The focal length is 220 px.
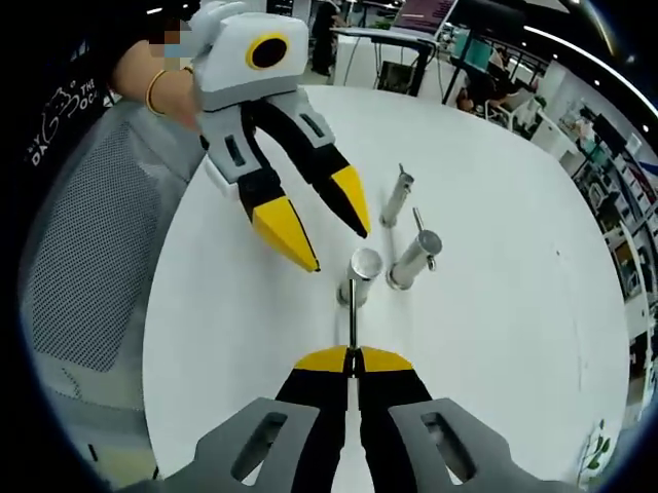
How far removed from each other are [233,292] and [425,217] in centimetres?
21.2

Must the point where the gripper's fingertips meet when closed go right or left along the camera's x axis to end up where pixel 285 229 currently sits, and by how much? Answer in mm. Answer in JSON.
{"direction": "left", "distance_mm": 34}

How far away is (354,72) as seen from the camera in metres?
1.41

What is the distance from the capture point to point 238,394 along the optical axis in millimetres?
128

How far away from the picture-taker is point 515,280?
0.673 feet

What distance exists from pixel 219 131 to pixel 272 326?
0.482 ft

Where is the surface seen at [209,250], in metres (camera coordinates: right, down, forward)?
(-0.132, 0.000, 0.186)

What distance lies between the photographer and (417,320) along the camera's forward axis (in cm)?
17.4

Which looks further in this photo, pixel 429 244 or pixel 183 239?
pixel 183 239

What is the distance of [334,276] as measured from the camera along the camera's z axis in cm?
18.8

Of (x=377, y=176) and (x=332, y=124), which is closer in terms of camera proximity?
(x=377, y=176)

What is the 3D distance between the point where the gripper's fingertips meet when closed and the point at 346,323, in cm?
4.3

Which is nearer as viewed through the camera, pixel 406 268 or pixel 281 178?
pixel 406 268

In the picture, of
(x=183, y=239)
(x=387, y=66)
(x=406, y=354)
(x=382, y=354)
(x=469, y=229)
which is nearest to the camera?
(x=382, y=354)

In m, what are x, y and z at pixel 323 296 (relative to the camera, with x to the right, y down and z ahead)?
(-0.016, 0.038, 0.178)

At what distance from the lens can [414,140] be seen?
0.32 m

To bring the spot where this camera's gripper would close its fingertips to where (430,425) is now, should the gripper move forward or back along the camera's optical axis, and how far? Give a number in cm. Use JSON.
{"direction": "back", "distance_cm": 8.0}

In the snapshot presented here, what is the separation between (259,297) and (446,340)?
0.17m

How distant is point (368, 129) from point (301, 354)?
0.33 m

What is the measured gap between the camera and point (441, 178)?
0.902ft

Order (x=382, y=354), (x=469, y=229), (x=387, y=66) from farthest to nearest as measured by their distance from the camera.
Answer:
(x=387, y=66)
(x=469, y=229)
(x=382, y=354)

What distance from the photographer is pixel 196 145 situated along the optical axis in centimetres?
25.5

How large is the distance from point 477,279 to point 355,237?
14.0 cm

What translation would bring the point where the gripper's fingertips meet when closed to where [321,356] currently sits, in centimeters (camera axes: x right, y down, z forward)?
(-1.4, -1.2, -3.2)

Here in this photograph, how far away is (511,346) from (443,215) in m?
0.17

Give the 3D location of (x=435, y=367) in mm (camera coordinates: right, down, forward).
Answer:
(79, 100, 154)

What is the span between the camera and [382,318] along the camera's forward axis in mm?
173
